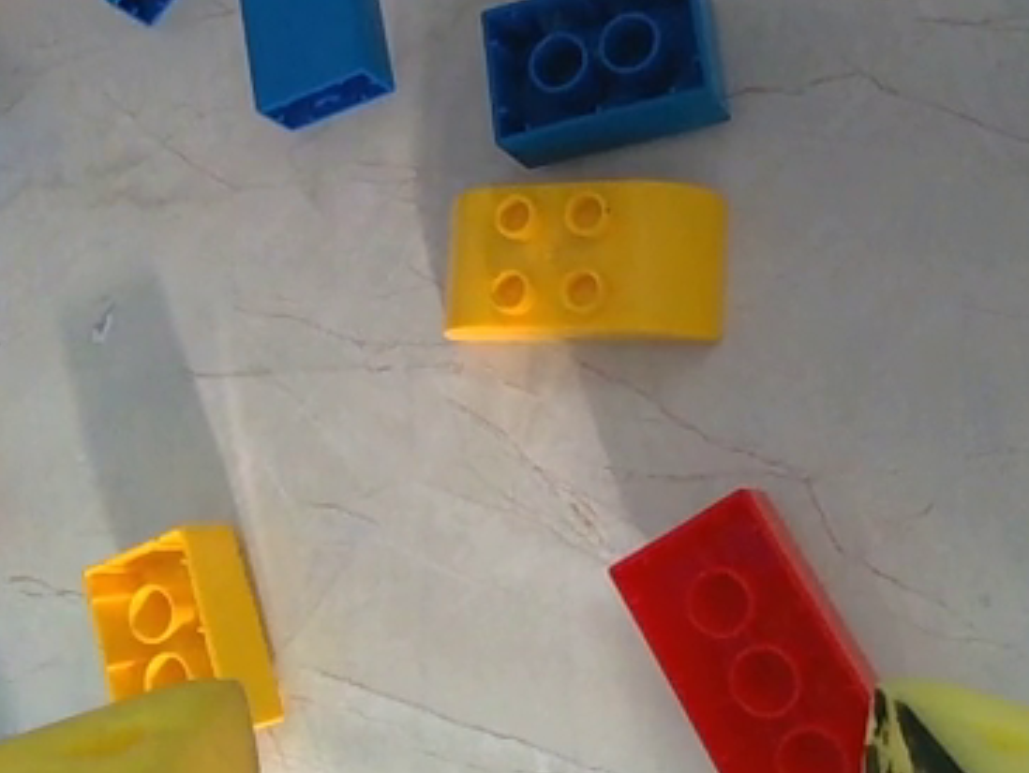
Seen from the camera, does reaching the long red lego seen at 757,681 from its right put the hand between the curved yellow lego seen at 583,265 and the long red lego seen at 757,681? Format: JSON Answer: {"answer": "no"}
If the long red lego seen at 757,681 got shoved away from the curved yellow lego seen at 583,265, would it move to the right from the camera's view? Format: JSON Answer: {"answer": "yes"}
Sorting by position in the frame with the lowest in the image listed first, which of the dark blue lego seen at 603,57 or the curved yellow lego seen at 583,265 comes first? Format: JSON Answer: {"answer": "the curved yellow lego"}
